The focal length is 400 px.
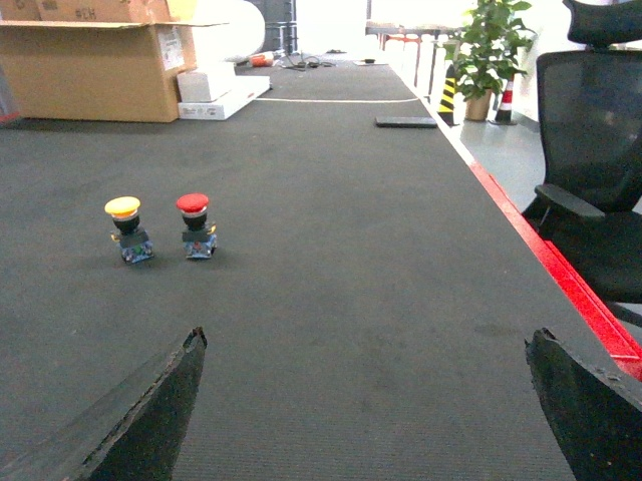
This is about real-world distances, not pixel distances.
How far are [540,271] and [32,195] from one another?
823mm

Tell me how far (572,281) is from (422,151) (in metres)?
0.524

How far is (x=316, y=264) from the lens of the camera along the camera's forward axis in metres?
0.519

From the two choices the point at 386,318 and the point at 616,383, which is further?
the point at 386,318

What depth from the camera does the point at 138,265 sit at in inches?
20.00

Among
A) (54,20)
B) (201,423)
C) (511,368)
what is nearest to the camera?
(201,423)

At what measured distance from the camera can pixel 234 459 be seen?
0.968 ft

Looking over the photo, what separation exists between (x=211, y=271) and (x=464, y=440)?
336 millimetres

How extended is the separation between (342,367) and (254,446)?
0.103 meters

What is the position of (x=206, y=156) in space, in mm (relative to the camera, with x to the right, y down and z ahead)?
(-272, -206, 895)

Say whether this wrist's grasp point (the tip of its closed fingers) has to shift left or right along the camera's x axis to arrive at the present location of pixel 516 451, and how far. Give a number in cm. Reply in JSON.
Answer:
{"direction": "right", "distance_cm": 13.2}

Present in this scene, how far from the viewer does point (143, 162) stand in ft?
2.812

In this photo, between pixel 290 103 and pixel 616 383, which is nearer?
pixel 616 383

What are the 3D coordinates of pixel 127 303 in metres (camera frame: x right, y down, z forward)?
(-0.222, 0.060, 0.445)

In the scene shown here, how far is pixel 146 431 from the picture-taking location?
0.242ft

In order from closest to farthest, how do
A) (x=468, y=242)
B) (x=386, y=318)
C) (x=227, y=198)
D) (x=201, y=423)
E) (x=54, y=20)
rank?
1. (x=201, y=423)
2. (x=386, y=318)
3. (x=468, y=242)
4. (x=227, y=198)
5. (x=54, y=20)

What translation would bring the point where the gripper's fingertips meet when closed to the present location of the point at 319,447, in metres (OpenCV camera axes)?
(-0.016, 0.127, 0.202)

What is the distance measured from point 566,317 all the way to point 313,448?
311mm

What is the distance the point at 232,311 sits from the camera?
43.5cm

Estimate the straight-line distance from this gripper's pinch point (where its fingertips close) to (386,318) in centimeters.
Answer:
33.5

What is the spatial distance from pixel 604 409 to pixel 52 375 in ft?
1.363

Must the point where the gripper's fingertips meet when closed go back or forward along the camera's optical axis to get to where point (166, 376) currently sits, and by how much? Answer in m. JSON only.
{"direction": "back", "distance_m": 0.021}

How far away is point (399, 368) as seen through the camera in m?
0.368

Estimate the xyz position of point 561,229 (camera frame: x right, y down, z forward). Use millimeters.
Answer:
(790, -65, 1364)

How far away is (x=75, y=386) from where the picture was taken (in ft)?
1.137

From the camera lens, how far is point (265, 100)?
1414 millimetres
